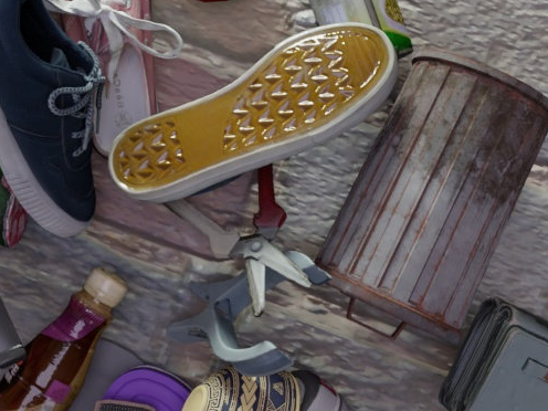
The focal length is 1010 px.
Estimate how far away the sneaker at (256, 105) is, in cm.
78.9
